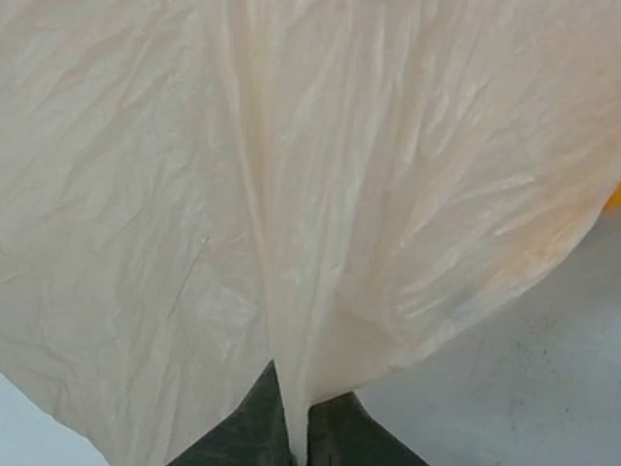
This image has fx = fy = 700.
What's the depth to the spot at (455, 449), in inches? Digits only.
=> 7
What depth does the camera see the bag at (170, 193) at, in inches? Digits only.
=> 8
Checking: how far is the spot at (91, 51) from my camera right now, in inches? Digits only.
=> 8
Which is closer to the camera if you compare the spot at (240, 197) and the spot at (414, 257)?
=> spot at (414, 257)
how far is it the spot at (35, 93) to the bag at (170, 193)
Answer in inches. Digits only.
=> 2
So how far away from us is the spot at (198, 299) in this picture, in inches? Digits only.
=> 7
